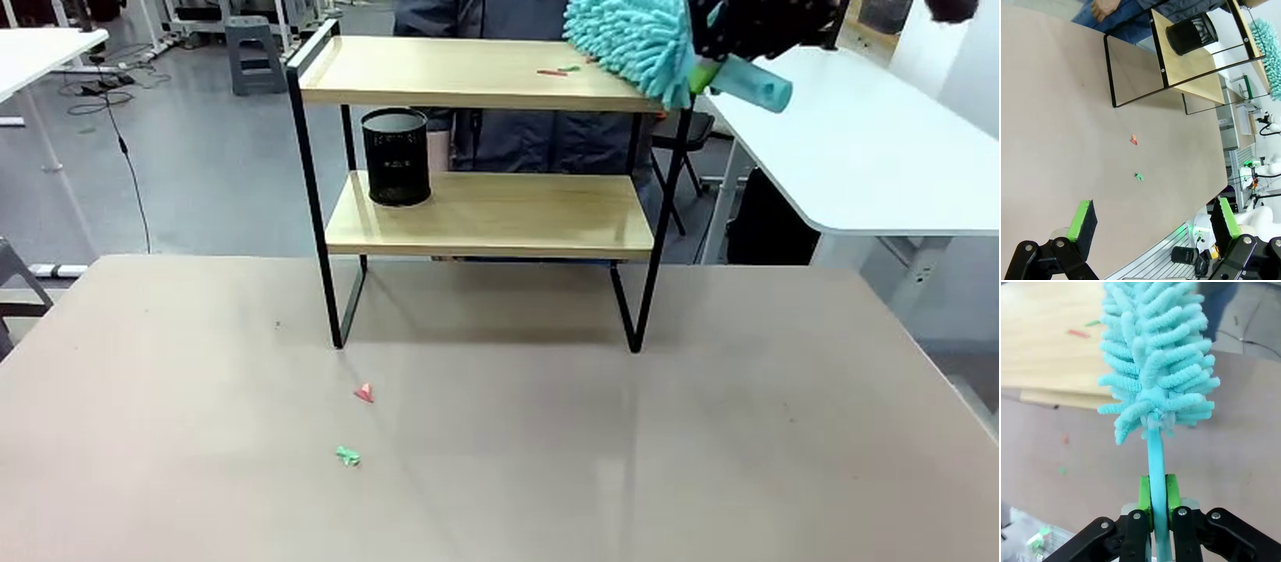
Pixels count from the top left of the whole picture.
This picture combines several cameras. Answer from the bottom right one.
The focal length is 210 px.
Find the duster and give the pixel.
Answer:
[1154, 358]

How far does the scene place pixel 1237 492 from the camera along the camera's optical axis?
47.2cm

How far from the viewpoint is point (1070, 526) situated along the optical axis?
1.884 ft

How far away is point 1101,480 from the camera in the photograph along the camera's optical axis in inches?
21.96

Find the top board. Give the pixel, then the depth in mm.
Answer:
(1037, 346), 235 mm

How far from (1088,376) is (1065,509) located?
0.515 meters

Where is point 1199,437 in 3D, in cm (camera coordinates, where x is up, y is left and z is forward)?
(-3.8, -14.5, 50.7)

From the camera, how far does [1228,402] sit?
49.6cm

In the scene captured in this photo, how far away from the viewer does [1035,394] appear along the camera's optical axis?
0.436 meters

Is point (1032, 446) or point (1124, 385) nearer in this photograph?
point (1124, 385)

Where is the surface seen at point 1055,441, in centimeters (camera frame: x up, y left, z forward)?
(-5.8, 26.1, 60.0)

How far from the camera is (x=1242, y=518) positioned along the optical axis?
462 mm

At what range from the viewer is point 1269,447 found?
0.462 meters

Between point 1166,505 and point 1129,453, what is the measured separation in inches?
16.95

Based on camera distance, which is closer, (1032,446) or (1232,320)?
(1032,446)

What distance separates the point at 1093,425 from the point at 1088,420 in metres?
0.021

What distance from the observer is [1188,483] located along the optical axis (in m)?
0.504

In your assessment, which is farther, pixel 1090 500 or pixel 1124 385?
pixel 1090 500

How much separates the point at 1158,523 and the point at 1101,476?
46.9cm
